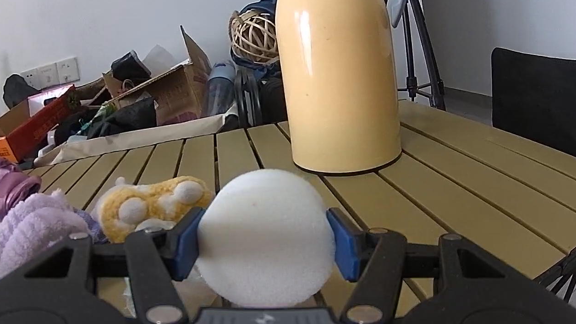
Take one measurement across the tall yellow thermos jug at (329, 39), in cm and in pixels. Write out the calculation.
True size ~ 13.5 cm
Edges: (276, 40), (392, 39)
Apparent size = sqrt((392 - 276)**2 + (40 - 39)**2) = 116 px
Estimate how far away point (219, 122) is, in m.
0.706
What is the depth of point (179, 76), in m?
0.803
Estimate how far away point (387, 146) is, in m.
0.378
